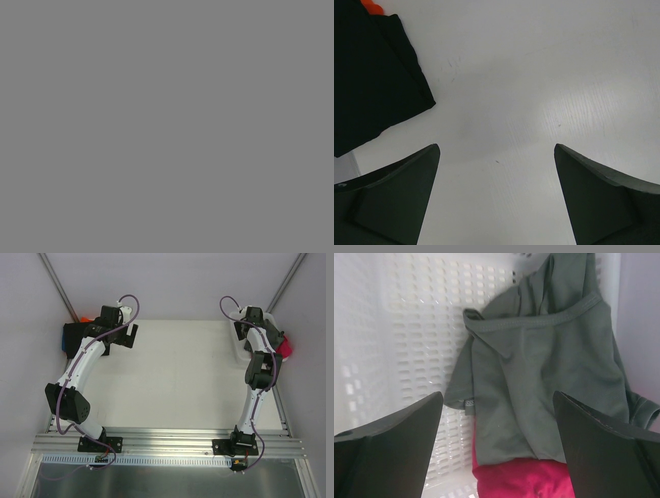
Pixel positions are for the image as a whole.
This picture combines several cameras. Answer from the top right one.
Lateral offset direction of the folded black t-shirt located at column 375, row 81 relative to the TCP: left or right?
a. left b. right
a
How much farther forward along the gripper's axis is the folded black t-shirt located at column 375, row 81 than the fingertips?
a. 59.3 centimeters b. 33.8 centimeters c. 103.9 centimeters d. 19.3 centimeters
d
